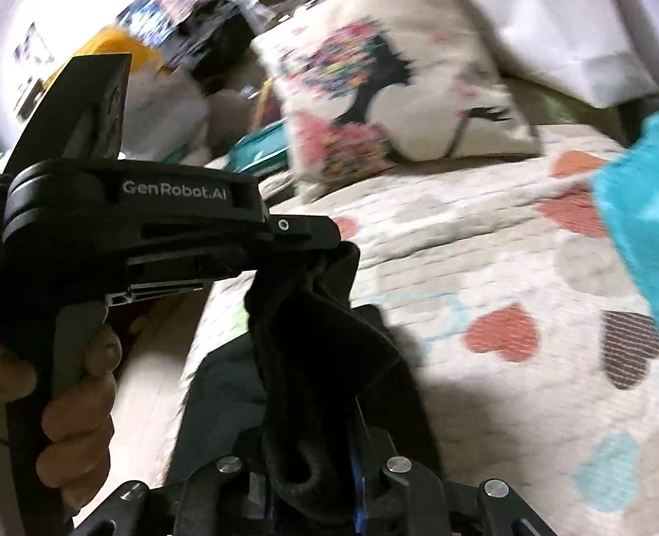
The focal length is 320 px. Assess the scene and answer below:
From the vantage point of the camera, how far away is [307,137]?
471 millimetres

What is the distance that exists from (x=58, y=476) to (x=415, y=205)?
42.2cm

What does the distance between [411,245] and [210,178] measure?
27.7 centimetres

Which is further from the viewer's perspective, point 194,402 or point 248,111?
point 248,111

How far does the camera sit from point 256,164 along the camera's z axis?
23.12 inches

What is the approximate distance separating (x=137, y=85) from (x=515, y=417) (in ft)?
3.407

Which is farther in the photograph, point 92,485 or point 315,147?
point 315,147

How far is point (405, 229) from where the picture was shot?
1.162 ft

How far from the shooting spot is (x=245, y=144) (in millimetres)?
636

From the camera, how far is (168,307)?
1.212 metres

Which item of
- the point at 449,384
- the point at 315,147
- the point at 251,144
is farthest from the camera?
the point at 251,144

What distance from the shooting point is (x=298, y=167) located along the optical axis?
509mm

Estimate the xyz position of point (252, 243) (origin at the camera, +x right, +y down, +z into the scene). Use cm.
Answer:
(-3.3, -1.1, 13.7)

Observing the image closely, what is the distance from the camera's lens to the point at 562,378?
0.605 feet

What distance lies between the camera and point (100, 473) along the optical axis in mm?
86

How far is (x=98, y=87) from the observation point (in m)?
0.093

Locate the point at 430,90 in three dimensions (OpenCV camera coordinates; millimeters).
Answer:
(138, -244, 377)

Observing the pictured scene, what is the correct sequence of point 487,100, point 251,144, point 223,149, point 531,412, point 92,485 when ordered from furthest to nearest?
point 223,149, point 251,144, point 487,100, point 531,412, point 92,485

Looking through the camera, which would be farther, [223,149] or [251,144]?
[223,149]

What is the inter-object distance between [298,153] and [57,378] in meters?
0.472

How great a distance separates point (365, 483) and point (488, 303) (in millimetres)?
237

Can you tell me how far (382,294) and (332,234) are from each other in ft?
0.537

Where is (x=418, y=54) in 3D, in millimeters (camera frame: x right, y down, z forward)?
(128, -306, 372)
